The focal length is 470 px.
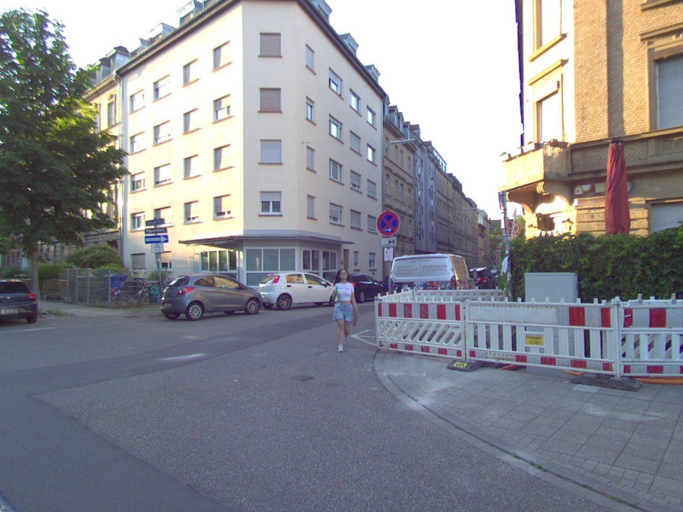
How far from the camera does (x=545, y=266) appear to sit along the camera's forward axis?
303 inches

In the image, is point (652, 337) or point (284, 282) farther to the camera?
point (284, 282)

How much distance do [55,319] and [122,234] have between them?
65.4 feet

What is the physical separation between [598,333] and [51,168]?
16.5 metres

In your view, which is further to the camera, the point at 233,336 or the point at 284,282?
the point at 284,282

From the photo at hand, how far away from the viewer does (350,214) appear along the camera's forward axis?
1312 inches

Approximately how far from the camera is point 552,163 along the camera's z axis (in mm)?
13848

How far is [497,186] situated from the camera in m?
15.9

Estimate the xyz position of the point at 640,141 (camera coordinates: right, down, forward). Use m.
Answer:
(8.37, -3.12, 12.83)

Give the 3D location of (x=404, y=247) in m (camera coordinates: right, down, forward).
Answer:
(6.44, -0.86, 47.16)

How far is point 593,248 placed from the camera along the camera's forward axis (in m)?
7.29

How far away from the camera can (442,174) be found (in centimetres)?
6787

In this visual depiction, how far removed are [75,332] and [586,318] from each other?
42.1 ft

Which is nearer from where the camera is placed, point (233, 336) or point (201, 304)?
point (233, 336)

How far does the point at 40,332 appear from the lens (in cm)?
1331

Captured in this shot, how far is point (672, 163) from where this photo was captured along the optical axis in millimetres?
12114

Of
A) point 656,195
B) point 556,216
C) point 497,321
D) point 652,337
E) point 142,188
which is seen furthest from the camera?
point 142,188

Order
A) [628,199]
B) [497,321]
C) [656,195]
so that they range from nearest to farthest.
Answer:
1. [497,321]
2. [628,199]
3. [656,195]

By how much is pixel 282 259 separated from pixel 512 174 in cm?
1383

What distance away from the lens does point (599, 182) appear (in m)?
13.4

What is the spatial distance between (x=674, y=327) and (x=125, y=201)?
119 feet

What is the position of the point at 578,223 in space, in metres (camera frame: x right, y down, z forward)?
(7.14, -0.97, 13.83)

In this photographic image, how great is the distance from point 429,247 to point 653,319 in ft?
175
